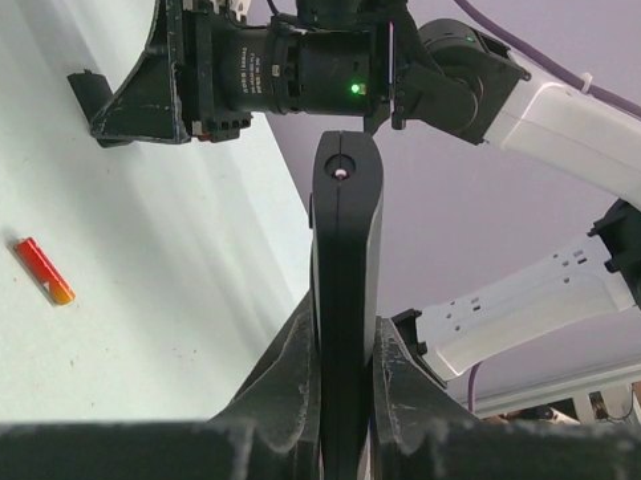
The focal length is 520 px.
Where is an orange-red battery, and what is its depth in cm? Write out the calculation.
Pixel: (28, 251)
Edges: (21, 241), (67, 303)
Span in the image = √((67 - 21)² + (303 - 241)²) = 77 px
True span ≈ 4.2 cm
Depth = focal length · true span / span in the image = 520 · 4.2 / 77 = 28.4 cm
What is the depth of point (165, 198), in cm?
44.3
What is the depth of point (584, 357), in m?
0.852
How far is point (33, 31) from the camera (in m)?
0.356
